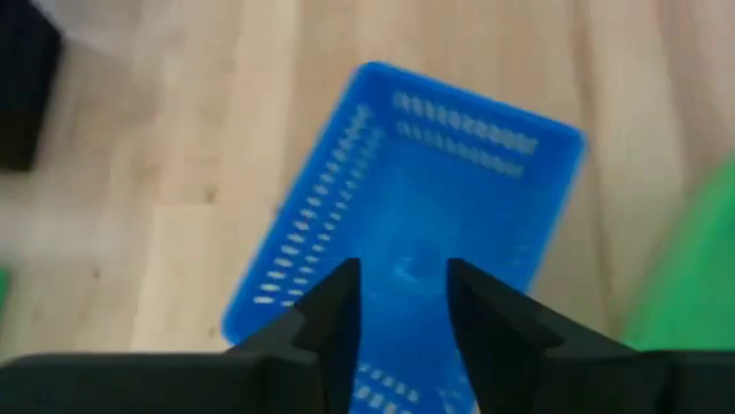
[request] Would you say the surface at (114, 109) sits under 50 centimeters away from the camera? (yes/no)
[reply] Yes
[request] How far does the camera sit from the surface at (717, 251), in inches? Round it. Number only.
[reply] 7
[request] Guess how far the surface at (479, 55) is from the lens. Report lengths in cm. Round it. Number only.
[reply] 24
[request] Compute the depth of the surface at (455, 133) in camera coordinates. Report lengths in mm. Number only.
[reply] 202
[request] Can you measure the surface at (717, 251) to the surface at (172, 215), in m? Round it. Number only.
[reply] 0.32
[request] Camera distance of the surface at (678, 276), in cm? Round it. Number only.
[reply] 19
